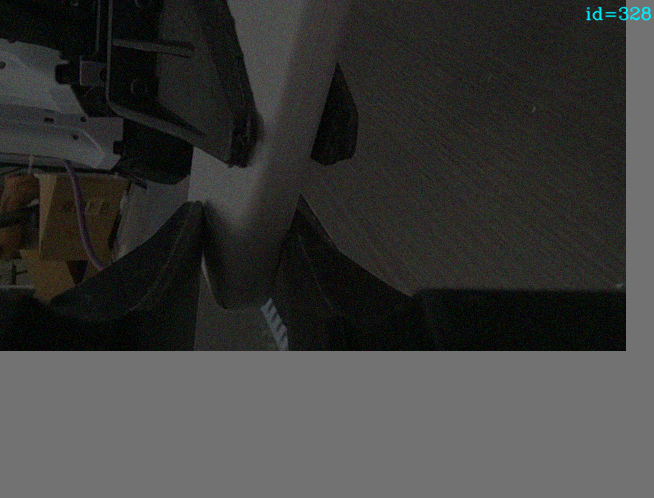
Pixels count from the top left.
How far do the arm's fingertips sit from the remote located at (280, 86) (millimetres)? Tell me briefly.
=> I estimate 62 mm.
